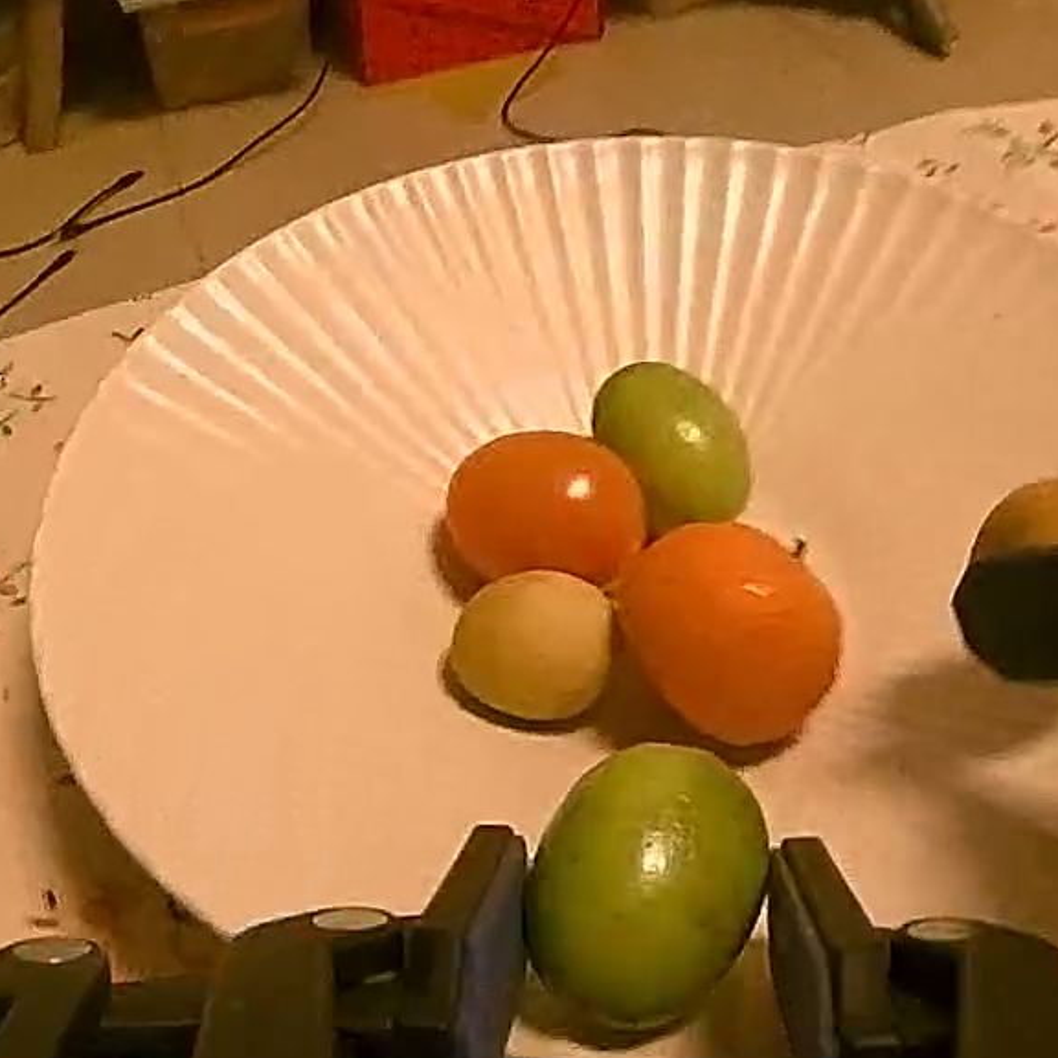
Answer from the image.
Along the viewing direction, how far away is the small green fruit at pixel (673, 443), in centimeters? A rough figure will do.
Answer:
About 25 cm
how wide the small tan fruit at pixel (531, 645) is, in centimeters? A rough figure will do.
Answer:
About 3 cm
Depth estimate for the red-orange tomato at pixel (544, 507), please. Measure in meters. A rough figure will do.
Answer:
About 0.23 m
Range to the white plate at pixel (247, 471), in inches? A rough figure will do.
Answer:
About 10 in
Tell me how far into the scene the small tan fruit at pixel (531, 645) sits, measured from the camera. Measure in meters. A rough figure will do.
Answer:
About 0.22 m
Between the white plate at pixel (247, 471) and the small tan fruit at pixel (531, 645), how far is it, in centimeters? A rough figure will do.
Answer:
About 7 cm
